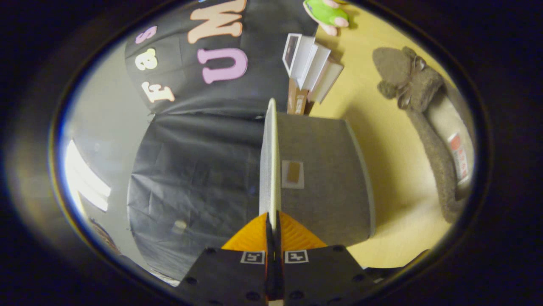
Input: Which sits in front relative to the camera, the spot at pixel [213, 199] or the spot at pixel [336, 185]?
Output: the spot at pixel [336, 185]
Input: Let me know the depth of the spot at pixel [374, 122]. Roughly is fine.
Output: 8 inches
Input: If you stretched a string from the spot at pixel [374, 122] straight to the spot at pixel [209, 238], how long would it be? Roughly is fine.
Output: 38 inches
Input: Which is closer: the spot at pixel [237, 124], the spot at pixel [199, 74]?
Output: the spot at pixel [199, 74]
Input: Can you measure the spot at pixel [237, 124] to the spot at pixel [243, 187]? Roughly is fine.
Output: 20 inches
Input: Estimate depth: the spot at pixel [243, 187]. Roughly is fine.
Output: 31 inches
Input: Depth reading at the spot at pixel [209, 238]? Roughly is fine.
Output: 25 inches
